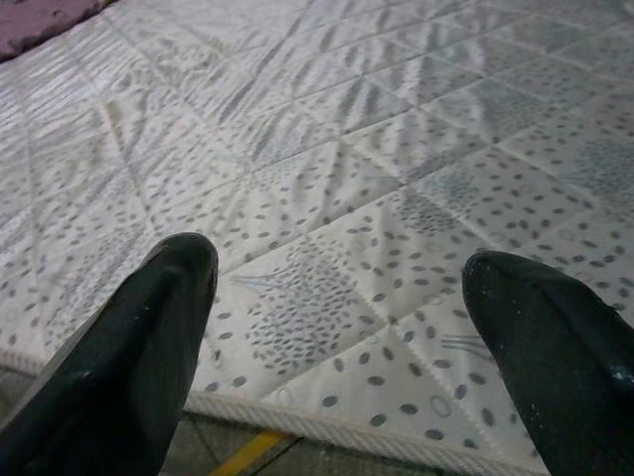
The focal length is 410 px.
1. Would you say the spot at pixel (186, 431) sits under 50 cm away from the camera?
yep
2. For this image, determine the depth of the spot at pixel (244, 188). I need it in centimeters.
35.2 cm
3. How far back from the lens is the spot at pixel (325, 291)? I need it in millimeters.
264 mm
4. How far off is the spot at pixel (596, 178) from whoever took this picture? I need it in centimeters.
31.3 cm
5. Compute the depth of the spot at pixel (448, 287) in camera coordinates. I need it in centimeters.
25.5 cm
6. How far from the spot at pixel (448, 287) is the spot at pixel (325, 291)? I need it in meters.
0.078 m
